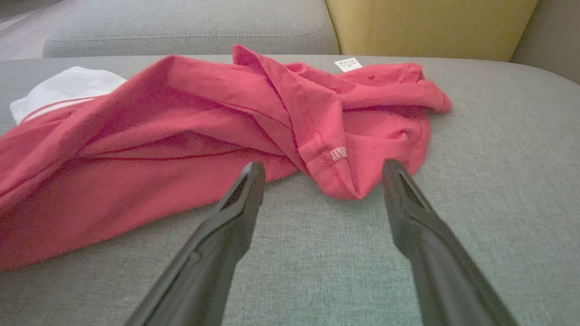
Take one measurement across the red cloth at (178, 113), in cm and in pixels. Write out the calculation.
Real size ≈ 8.6 cm
Edge pixels: (167, 57), (197, 206)
Size in pixels = sqrt((197 - 167)^2 + (206 - 57)^2) = 152 px
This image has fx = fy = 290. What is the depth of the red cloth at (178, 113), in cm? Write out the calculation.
Distance from the camera = focal length * real size / size in pixels = 290 * 8.6 / 152 = 16.4 cm
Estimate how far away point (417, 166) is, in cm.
21.3
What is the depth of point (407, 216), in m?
0.083
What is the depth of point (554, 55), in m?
0.474
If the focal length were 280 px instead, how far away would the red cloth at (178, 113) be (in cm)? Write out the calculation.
Distance from the camera = focal length * real size / size in pixels = 280 * 8.6 / 152 = 15.8 cm
